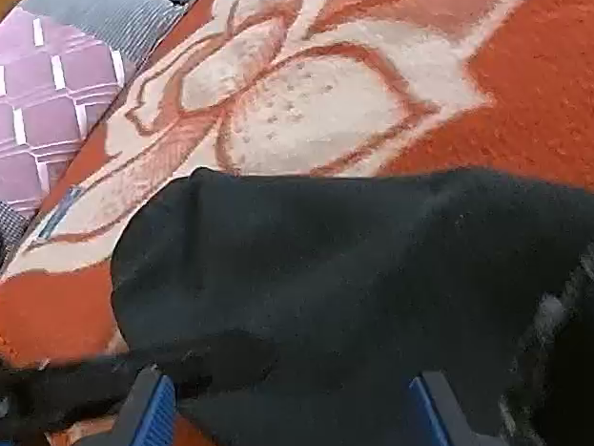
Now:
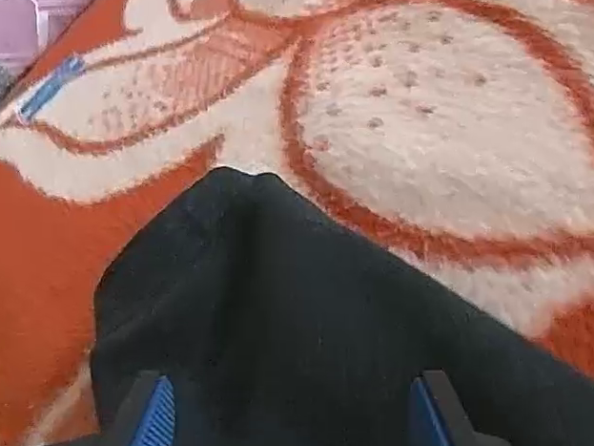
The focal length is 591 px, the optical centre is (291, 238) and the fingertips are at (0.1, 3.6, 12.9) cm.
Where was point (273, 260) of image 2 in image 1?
[208, 205]
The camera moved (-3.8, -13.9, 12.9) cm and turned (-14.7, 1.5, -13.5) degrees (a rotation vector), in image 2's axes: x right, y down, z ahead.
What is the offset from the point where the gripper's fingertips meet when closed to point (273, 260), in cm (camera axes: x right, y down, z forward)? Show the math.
Match in image 1: (208, 205)
Lens distortion: small
With the camera's turn undone = (208, 205) rotated by (14.7, -1.5, 13.5) degrees = (216, 26)
Disparity in y = 26 - 260 = -234 px
Pixels from centre = 26 - 238 = -212 px
Depth = (focal length * move down - pixels from centre * move ahead) / disparity = (591 * (-13.9) - (-212) * 12.9) / (-234) = (-8214.9 - (-2734.8)) / (-234) = -5480.1 / (-234) = 23.4 cm
Right of the camera = (x - centre x) * depth / focal length = (273 - 291) * 23.4 / 591 = -0.7 cm
Down from the camera = (y - centre y) * depth / focal length = (260 - 238) * 23.4 / 591 = 0.9 cm
Offset = (right, down, depth) - fingertips = (-0.7, 0.9, 23.4) - (0.1, 3.6, 12.9) = (-0.8, -2.7, 10.5) cm
Between the fingers? no
